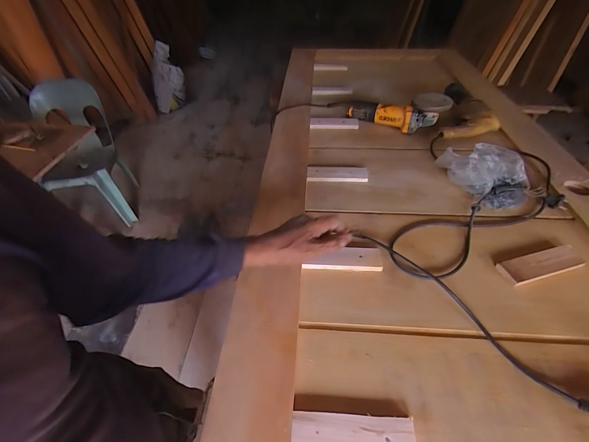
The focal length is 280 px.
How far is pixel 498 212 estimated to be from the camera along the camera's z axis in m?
0.62

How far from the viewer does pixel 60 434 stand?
8.82 inches

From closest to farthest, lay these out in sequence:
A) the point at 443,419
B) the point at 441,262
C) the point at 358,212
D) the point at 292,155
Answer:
the point at 443,419, the point at 441,262, the point at 358,212, the point at 292,155

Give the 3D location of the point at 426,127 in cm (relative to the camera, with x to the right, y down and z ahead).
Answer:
(38.1, -26.9, 81.6)

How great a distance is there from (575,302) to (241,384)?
0.55m

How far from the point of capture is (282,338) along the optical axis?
1.427ft

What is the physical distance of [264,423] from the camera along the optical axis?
36.1cm

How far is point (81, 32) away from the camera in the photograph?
6.674 feet

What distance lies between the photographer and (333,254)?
0.54 m

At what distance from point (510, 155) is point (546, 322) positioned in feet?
1.29

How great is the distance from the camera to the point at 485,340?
1.423ft

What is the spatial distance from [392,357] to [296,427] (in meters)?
0.17

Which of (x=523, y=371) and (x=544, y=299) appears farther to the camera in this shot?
(x=544, y=299)

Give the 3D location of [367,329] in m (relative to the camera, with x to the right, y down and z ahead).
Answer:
(0.117, 0.174, 0.454)

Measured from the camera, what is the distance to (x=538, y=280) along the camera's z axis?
0.49 m

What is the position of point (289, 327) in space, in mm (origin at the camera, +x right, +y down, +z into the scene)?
(-9, 168, 445)

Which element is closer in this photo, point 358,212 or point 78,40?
point 358,212

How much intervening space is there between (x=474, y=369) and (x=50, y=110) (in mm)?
2122

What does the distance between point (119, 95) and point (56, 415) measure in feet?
9.10

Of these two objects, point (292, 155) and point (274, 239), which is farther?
point (292, 155)

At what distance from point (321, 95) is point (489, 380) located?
0.97m

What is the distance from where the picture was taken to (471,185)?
0.62m

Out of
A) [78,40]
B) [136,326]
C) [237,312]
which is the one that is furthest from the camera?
[78,40]
